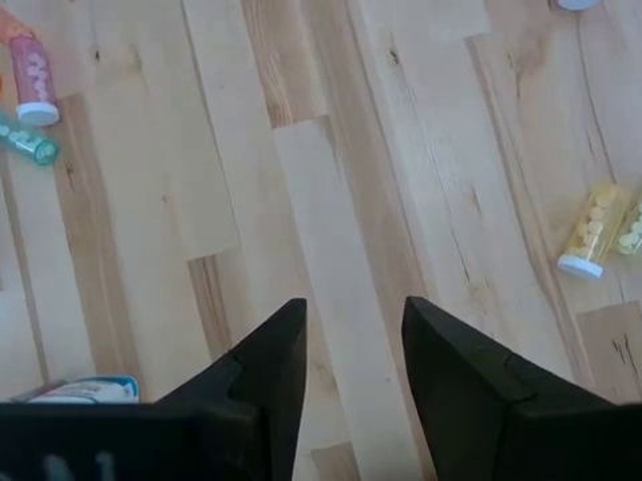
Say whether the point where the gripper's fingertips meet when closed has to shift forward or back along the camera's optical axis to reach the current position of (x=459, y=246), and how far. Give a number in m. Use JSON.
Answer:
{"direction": "forward", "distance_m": 0.204}

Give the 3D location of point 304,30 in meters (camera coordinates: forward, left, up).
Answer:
(0.329, 0.013, 0.161)

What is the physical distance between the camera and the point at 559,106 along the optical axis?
314mm

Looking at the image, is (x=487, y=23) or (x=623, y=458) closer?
(x=623, y=458)

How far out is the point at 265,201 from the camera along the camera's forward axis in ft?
1.062

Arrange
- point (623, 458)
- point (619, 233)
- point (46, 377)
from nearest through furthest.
point (623, 458) < point (619, 233) < point (46, 377)

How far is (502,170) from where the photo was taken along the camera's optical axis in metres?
0.314

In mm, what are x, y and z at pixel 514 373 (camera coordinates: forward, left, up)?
(65, -29, -20)

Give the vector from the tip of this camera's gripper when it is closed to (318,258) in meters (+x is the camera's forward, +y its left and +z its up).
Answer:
(0.210, 0.010, 0.006)

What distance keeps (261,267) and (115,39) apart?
21.6 centimetres

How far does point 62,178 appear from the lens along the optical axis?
13.17 inches

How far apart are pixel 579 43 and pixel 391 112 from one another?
0.145m

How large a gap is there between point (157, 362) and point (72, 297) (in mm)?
84

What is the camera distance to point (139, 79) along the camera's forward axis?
33.5 centimetres

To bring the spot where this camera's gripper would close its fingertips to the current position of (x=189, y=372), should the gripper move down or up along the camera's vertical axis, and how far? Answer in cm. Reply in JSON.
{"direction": "down", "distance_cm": 7.9}

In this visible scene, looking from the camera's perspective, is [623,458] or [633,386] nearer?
[623,458]

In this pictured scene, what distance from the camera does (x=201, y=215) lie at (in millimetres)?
326

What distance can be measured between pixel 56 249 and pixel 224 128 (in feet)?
0.530

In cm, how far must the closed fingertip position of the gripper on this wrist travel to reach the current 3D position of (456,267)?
22.2

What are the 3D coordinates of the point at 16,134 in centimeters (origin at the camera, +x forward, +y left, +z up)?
(32.5, 23.4, 8.2)

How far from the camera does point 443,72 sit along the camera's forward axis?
321mm

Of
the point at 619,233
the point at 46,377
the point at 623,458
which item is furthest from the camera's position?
the point at 46,377

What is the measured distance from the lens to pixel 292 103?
1.071ft

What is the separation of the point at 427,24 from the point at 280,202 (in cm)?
17.3

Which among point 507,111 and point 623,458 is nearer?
point 623,458

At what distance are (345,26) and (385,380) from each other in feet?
0.870

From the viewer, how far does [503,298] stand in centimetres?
30.9
